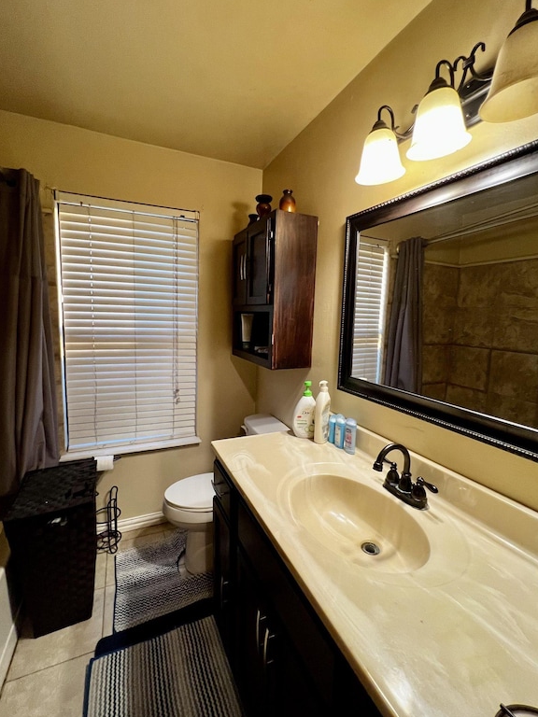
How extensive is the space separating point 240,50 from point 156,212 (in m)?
0.93

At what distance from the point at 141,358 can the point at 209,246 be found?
85cm

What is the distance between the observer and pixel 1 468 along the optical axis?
56.0 inches

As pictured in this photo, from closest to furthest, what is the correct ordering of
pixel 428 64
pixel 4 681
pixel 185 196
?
pixel 428 64 < pixel 4 681 < pixel 185 196

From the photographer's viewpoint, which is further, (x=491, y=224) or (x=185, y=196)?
(x=185, y=196)

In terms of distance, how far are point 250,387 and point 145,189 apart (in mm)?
1455

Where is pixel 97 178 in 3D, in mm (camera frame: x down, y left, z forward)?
(-1022, 974, 1656)

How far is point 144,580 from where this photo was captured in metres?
1.64

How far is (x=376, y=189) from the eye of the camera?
1.19m

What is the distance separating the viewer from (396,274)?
1.12 meters

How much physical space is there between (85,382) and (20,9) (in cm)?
157

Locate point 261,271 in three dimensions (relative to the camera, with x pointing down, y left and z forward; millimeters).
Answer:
(-455, 39, 1546)

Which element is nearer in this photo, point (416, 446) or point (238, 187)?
point (416, 446)

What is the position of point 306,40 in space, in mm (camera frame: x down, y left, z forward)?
(-1182, -139, 1086)

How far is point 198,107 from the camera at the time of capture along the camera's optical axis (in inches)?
56.9

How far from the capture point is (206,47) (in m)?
1.12

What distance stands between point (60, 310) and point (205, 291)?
0.83m

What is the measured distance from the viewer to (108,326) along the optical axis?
1772mm

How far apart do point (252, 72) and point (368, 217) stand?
30.9 inches

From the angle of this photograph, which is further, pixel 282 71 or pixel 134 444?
pixel 134 444

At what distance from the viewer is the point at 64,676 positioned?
1.20 m

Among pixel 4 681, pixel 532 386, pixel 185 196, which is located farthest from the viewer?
pixel 185 196

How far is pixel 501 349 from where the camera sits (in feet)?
2.67
